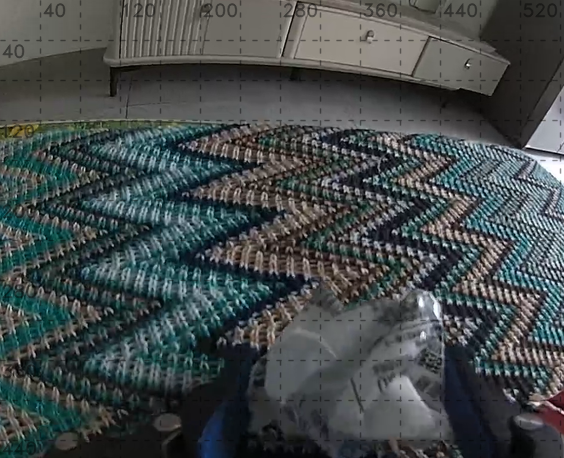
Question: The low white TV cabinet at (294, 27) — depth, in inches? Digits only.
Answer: 45.5

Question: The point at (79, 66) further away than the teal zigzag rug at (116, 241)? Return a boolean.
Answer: True

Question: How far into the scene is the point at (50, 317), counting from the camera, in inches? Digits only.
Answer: 4.7

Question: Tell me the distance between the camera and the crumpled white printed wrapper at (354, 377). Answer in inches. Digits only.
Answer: 3.4

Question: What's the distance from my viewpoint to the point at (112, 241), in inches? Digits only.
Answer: 5.9

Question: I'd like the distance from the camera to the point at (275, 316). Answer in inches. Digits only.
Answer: 5.6

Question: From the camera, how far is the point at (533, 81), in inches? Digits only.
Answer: 54.6

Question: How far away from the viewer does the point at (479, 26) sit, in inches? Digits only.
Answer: 62.7

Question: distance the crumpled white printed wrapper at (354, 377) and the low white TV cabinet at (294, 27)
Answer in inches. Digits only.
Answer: 51.5

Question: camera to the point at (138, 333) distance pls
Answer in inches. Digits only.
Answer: 4.9

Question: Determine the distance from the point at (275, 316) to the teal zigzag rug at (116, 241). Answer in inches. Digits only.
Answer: 3.1

